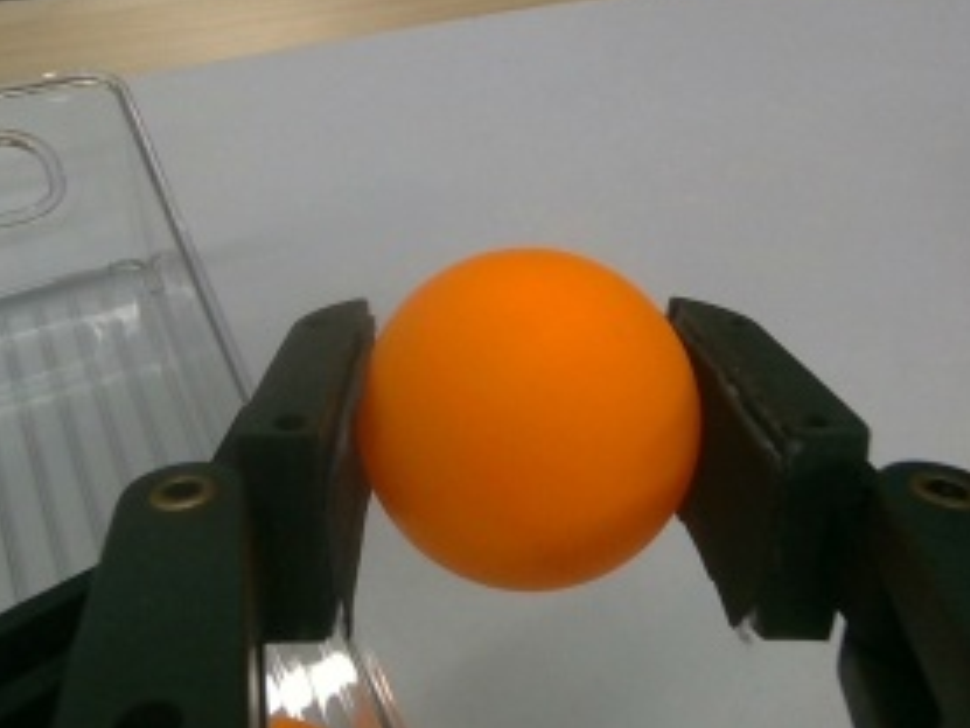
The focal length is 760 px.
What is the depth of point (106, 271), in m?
0.25
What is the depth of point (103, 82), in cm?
19.9
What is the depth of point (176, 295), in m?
0.25
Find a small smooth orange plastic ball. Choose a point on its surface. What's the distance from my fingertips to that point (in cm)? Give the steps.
Where the fingertips would meet: pixel (510, 365), depth ≈ 11.4 cm
Small smooth orange plastic ball: pixel (530, 411), depth ≈ 6.9 cm
Ahead = object depth - fingertip depth = 6.9 - 11.4 = -4.5 cm
Right of the fingertips ≈ -0.2 cm
Down from the fingertips ≈ 0.1 cm
Straight-line distance = sqrt(ahead^2 + right^2 + down^2) = sqrt((-4.5)^2 + (-0.2)^2 + 0.1^2) = 4.5 cm
